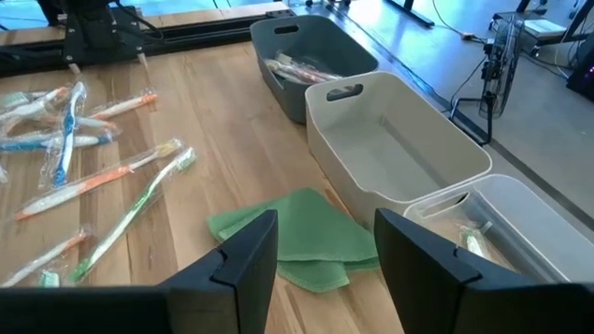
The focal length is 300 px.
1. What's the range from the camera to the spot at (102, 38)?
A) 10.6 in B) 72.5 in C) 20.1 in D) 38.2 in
C
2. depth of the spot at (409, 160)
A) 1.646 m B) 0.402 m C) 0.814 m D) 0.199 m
B
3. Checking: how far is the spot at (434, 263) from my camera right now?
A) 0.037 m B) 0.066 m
B
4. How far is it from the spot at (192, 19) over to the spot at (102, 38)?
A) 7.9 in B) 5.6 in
A
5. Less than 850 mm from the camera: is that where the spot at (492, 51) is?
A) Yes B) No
B
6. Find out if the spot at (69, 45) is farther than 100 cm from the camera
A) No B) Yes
A
